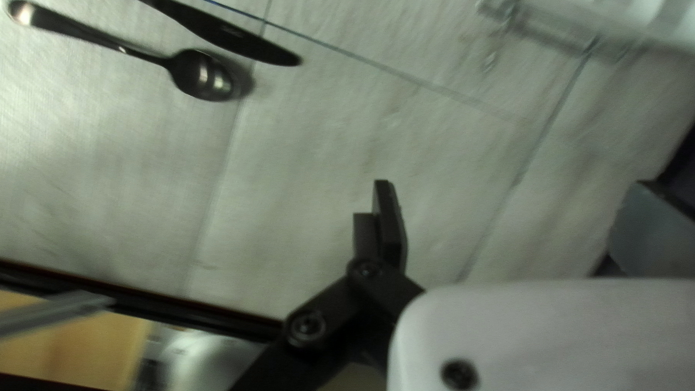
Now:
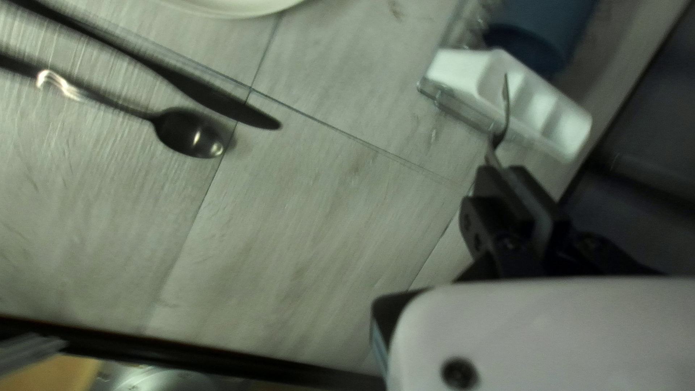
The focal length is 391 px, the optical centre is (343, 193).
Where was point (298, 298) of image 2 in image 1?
[343, 263]
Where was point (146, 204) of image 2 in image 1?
[173, 157]
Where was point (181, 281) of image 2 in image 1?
[216, 241]
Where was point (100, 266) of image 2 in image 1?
[137, 223]
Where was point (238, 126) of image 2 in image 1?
[255, 65]
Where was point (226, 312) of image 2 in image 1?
[267, 278]
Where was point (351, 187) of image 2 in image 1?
[391, 131]
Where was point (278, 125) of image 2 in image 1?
[298, 60]
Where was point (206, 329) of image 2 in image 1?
[248, 295]
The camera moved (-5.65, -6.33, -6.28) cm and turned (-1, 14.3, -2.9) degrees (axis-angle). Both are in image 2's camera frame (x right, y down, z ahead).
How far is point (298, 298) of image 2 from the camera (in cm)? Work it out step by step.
Match in image 1: (343, 263)
Lens distortion: small
Corrected for the turn = (343, 263) rotated by (1, -14.3, 2.9) degrees = (240, 256)
Disparity in x = 240 − 298 = -58 px
Pixels from centre = 240 − 343 = -103 px
Depth = (focal length × move right − pixels from centre × move ahead) / disparity = (391 × (-5.65) − (-103) × (-6.28)) / (-58) = (-2209.15 − 646.84) / (-58) = -2855.99 / (-58) = 49.2 cm
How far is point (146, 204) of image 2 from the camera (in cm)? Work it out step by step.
Match in image 1: (173, 157)
Lens distortion: small
Corrected for the turn = (173, 157) rotated by (1, -14.3, 2.9) degrees = (42, 131)
Disparity in x = 42 − 146 = -104 px
Pixels from centre = 42 − 343 = -301 px
Depth = (focal length × move right − pixels from centre × move ahead) / disparity = (391 × (-5.65) − (-301) × (-6.28)) / (-104) = (-2209.15 − 1890.28) / (-104) = -4099.43 / (-104) = 39.4 cm
